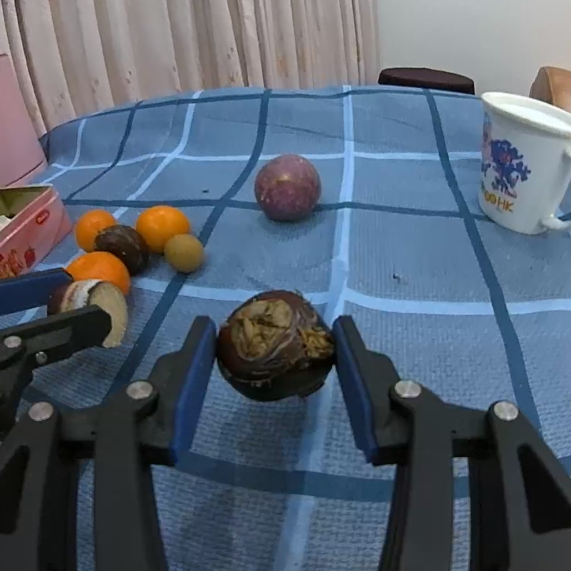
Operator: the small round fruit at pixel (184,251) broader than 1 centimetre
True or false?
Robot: True
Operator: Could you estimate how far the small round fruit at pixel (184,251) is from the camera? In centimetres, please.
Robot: Depth: 21.7 centimetres.
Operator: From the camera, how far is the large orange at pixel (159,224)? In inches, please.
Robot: 9.2 inches.
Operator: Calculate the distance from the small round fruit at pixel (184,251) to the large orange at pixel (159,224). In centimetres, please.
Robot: That's roughly 3.3 centimetres.
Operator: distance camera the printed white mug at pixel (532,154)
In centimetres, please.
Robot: Depth: 18.3 centimetres.
